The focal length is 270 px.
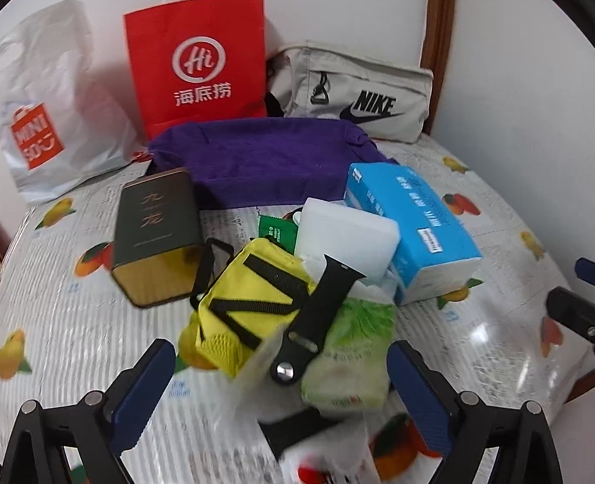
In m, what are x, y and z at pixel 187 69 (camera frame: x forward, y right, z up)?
(0.338, -0.171, 0.288)

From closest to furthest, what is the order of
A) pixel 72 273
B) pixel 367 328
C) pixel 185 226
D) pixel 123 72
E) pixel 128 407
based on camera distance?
pixel 128 407 < pixel 367 328 < pixel 185 226 < pixel 72 273 < pixel 123 72

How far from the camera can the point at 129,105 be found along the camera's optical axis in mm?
368

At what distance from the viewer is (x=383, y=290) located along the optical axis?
0.675ft

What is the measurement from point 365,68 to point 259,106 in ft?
0.712

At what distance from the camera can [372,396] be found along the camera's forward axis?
5.46 inches

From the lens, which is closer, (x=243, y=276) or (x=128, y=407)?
(x=128, y=407)

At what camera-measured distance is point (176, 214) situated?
0.650ft

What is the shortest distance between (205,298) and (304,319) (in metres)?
0.075

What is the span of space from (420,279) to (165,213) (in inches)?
8.51

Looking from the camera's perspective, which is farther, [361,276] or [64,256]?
[64,256]

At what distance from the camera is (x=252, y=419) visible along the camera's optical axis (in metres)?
0.149

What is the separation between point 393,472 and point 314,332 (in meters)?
0.123

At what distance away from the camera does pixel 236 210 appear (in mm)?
301

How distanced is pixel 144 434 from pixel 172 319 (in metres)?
0.101

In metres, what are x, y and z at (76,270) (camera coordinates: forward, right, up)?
(0.221, -0.248, -0.026)

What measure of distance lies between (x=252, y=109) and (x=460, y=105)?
1.848 feet

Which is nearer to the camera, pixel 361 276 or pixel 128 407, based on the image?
pixel 128 407

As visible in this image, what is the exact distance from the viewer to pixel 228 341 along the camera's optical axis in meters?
0.164

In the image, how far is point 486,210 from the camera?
36.5 centimetres

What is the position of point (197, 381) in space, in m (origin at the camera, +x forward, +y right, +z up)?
(0.163, -0.073, -0.101)

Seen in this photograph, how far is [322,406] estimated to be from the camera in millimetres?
142

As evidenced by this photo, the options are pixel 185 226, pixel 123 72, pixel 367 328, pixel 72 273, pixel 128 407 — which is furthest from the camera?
pixel 123 72
